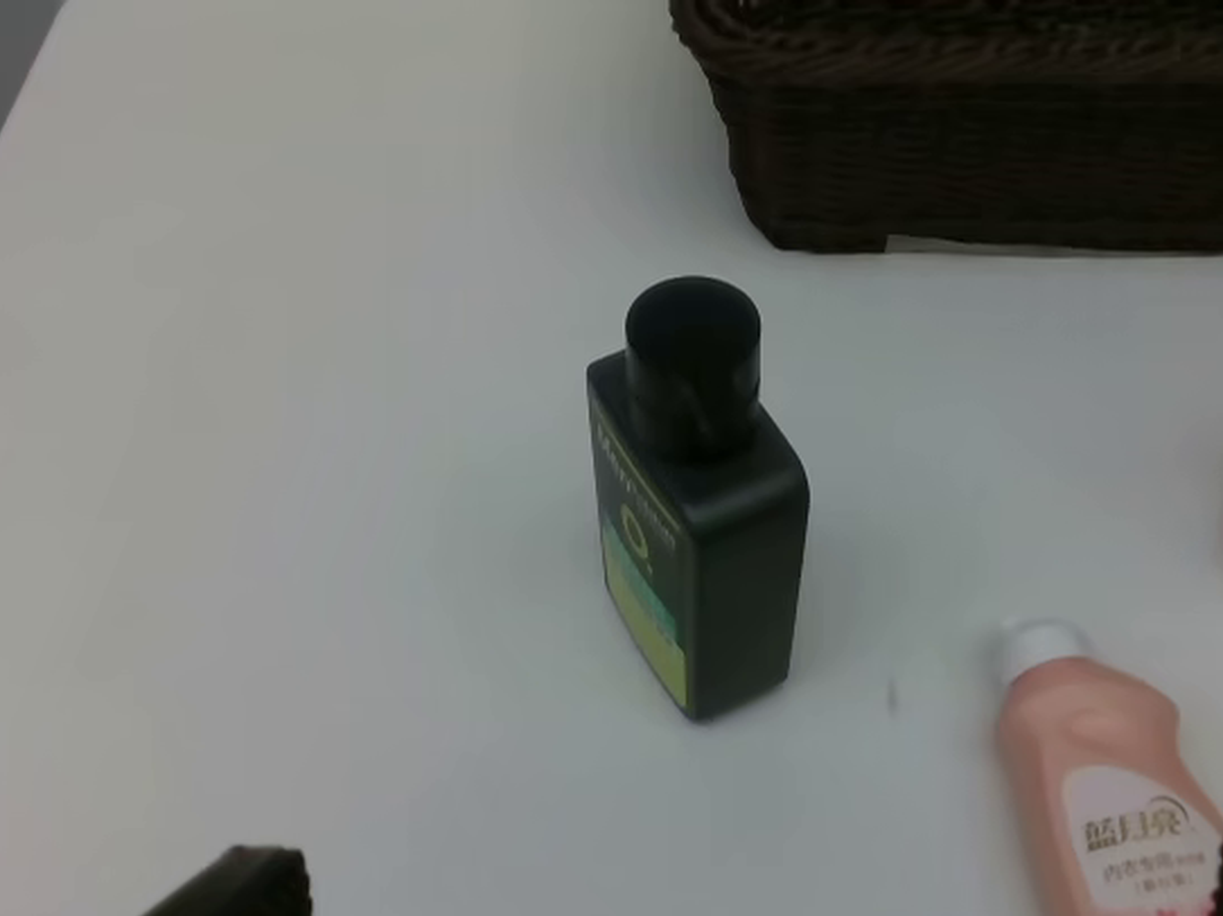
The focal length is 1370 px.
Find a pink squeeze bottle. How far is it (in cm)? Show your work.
Pixel: (1124, 833)
Opposite edges: (1028, 841), (1202, 790)
Apparent size = sqrt((1202 - 1028)^2 + (841 - 790)^2) = 181 px
Real size ≈ 4.9 cm
Depth = focal length * real size / apparent size = 1370 * 4.9 / 181 = 37.1 cm
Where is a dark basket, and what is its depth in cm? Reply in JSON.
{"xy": [1154, 125], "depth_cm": 48.3}
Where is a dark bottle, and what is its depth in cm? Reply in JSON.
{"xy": [702, 495], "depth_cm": 34.1}
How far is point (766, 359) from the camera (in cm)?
51.5
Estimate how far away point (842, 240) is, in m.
0.543
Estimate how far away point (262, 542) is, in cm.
46.1
